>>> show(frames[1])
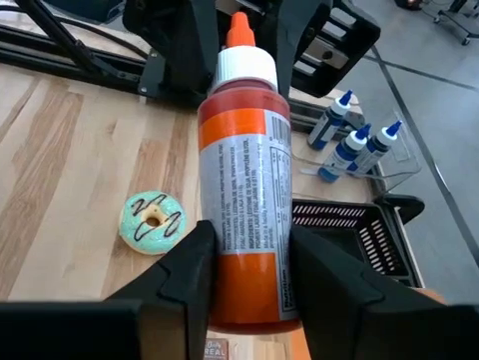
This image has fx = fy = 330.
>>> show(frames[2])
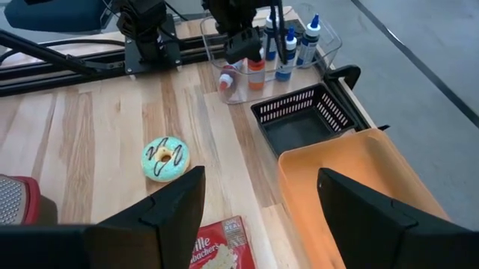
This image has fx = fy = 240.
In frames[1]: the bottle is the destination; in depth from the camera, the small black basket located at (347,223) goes closer
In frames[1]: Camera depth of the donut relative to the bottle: farther.
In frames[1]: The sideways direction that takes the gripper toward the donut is left.
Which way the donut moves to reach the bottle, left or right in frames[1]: right.
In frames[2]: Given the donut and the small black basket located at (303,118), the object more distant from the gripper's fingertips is the small black basket.
